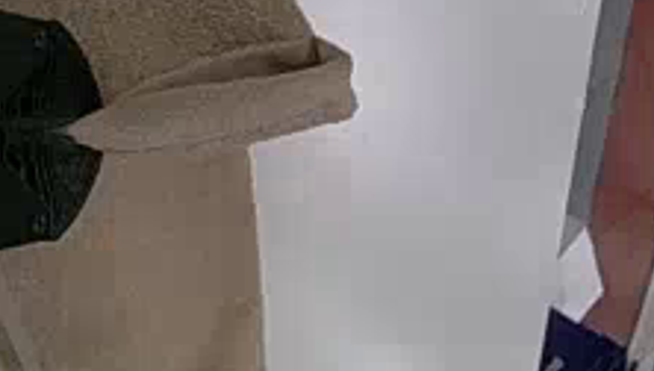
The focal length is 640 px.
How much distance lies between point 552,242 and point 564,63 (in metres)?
0.251

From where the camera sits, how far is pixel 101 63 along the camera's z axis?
0.316m

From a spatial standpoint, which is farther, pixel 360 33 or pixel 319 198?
pixel 319 198

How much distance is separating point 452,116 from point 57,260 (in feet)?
1.049

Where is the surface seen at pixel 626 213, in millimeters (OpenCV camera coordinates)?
(1509, 137, 3264)

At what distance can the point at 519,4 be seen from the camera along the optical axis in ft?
1.671

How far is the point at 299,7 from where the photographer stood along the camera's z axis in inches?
14.41

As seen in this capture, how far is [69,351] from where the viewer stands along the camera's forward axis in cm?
38.8

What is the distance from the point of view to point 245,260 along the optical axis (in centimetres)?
43.8

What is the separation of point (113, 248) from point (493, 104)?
1.117 feet

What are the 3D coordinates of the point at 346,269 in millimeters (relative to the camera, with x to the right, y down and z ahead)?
(15, 68, 535)

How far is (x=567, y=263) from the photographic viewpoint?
7.769 feet

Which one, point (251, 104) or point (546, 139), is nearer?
point (251, 104)

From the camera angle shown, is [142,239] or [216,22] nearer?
[216,22]

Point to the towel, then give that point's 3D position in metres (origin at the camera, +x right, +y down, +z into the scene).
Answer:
(178, 295), at (-0.097, 0.071, 0.419)

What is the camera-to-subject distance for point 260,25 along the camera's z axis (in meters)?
0.354

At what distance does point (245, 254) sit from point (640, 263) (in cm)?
382.1

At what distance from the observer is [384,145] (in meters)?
0.490
